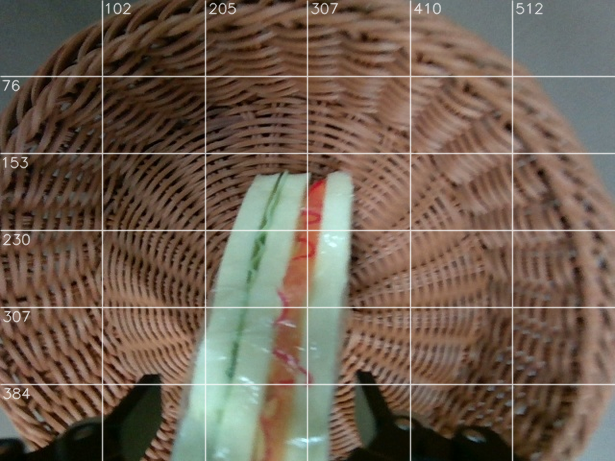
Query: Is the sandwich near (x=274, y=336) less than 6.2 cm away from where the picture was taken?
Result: no
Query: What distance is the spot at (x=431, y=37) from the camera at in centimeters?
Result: approx. 12.6 cm
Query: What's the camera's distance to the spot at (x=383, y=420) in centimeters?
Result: approx. 10.7 cm
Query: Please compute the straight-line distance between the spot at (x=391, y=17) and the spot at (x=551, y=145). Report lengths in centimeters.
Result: approx. 7.2 cm
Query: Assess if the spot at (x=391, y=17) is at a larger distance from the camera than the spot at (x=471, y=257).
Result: no
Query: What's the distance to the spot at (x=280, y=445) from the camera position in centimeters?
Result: approx. 11.5 cm
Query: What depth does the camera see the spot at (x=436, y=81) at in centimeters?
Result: approx. 13.7 cm
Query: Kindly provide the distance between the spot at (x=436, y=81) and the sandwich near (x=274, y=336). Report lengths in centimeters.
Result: approx. 10.9 cm
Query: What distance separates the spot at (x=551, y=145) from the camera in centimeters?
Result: approx. 13.2 cm
